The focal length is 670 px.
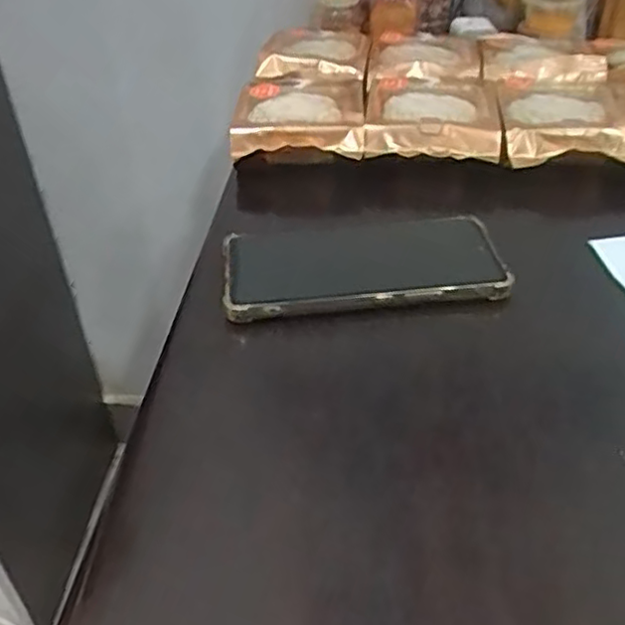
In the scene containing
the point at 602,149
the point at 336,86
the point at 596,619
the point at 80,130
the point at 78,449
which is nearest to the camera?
the point at 596,619

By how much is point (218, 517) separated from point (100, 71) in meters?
0.852

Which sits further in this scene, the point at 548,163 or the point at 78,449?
the point at 78,449

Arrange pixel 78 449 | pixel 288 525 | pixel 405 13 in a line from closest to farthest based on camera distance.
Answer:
1. pixel 288 525
2. pixel 405 13
3. pixel 78 449

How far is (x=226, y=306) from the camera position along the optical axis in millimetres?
367

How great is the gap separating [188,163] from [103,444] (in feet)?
1.798

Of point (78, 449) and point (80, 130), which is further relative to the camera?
point (78, 449)

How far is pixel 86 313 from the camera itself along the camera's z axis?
46.04 inches

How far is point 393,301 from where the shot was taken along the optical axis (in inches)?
14.73

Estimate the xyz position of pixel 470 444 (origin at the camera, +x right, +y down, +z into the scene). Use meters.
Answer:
(0.071, 0.059, 0.301)

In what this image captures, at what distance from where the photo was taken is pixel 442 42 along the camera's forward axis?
63.9 cm

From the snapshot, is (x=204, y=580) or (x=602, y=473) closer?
(x=204, y=580)

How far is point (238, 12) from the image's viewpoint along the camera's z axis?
0.793 m

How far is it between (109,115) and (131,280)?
26.3 centimetres

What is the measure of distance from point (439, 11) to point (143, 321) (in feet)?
2.213

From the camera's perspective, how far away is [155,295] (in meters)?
1.101

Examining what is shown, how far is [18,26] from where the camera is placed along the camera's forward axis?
0.983 meters

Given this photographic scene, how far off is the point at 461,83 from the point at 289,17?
0.928 ft

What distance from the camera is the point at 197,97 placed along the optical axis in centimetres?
89.9

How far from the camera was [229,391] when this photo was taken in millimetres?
339

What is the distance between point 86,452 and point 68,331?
21.9cm

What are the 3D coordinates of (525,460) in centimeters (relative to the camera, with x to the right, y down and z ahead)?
(9.2, 6.4, 29.2)

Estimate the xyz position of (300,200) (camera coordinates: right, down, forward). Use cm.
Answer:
(-0.9, -8.4, 50.4)
